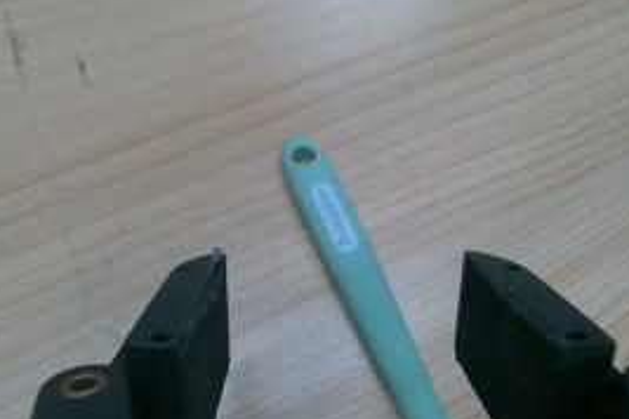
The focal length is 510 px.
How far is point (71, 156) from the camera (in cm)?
16.6
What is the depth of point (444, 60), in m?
0.186
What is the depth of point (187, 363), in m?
0.073
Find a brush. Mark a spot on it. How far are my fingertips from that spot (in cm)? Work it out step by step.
Where the fingertips would meet: pixel (339, 293), depth: about 11.2 cm
Brush: pixel (366, 290), depth: about 14.2 cm
Forward = object depth - fingertip depth = 14.2 - 11.2 = 3.0 cm
Right of the fingertips: about 1.0 cm
Down from the fingertips: about 0.1 cm
Straight-line distance = sqrt(forward^2 + right^2 + down^2) = sqrt(3.0^2 + 1.0^2 + 0.1^2) = 3.2 cm
